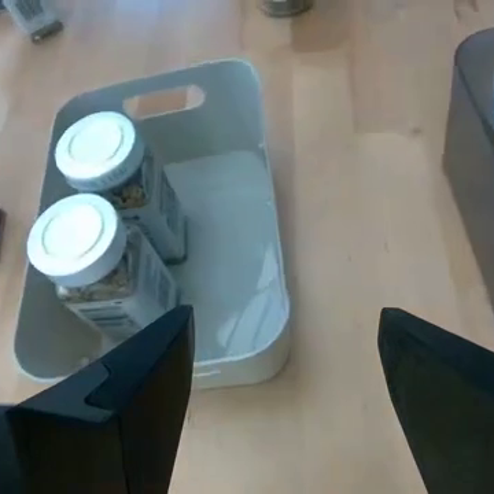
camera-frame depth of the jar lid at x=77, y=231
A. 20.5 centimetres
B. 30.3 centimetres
A
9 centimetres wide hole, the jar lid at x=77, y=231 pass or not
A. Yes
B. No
A
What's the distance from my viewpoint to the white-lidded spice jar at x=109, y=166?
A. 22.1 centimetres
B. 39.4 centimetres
A
